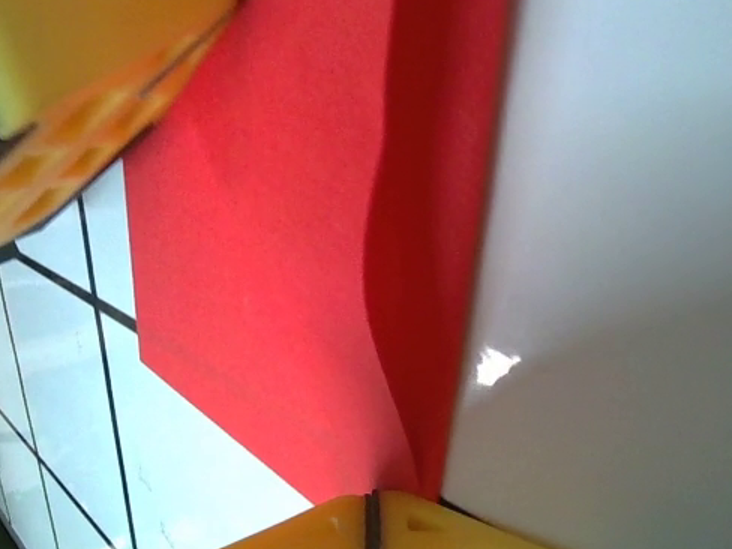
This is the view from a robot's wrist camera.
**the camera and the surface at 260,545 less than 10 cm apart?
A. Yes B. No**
A. Yes

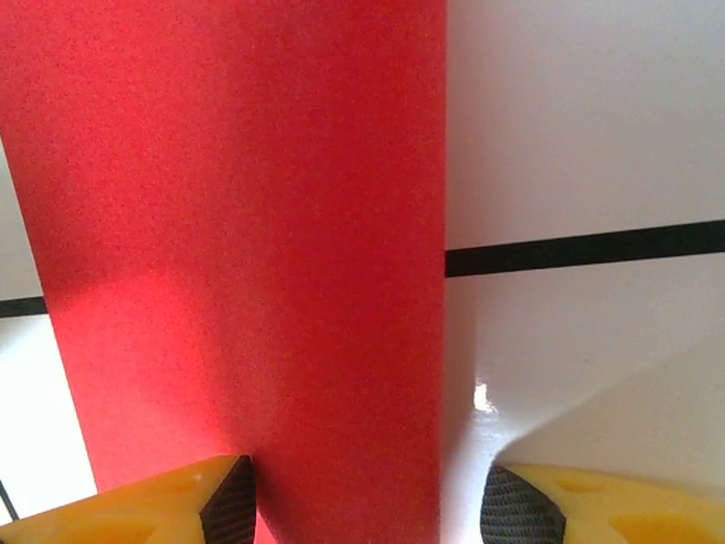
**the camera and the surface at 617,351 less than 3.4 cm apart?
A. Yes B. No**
B. No

